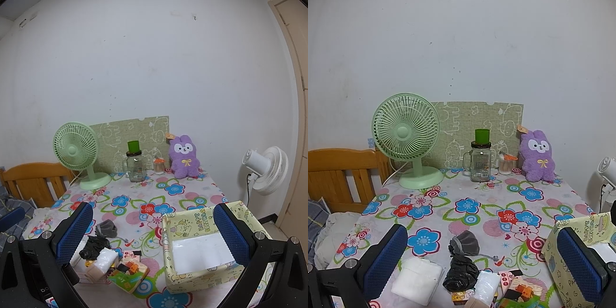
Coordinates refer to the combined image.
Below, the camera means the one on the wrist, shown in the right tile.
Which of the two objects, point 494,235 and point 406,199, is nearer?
point 494,235

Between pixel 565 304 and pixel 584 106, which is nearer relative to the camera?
pixel 565 304

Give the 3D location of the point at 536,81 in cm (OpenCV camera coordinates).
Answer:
(30.5, -32.0, 67.9)

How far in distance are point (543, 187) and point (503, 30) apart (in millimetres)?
665

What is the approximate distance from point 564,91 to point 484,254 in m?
0.74

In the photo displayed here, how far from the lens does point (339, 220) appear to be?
1.844 feet

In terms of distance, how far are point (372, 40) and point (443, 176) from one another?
70.3cm

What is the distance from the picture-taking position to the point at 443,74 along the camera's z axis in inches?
26.84

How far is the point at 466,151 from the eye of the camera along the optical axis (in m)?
0.78

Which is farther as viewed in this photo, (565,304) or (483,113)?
(483,113)

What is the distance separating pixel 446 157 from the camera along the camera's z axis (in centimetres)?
78.5

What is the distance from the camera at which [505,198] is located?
54.3 centimetres

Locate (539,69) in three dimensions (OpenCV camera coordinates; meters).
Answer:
(0.317, -0.373, 0.662)

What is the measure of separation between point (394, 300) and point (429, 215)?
0.27m

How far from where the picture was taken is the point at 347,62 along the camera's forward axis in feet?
2.10

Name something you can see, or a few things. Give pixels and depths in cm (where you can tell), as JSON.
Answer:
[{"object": "white folded cloth", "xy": [417, 281], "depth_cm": 24.3}, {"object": "grey drawstring pouch", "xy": [465, 243], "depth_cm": 32.0}, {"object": "black crumpled bag", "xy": [459, 273], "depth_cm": 23.0}, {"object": "clear plastic packet", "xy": [487, 287]}]

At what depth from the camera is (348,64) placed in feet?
2.12

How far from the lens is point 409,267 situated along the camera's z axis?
26.7 cm
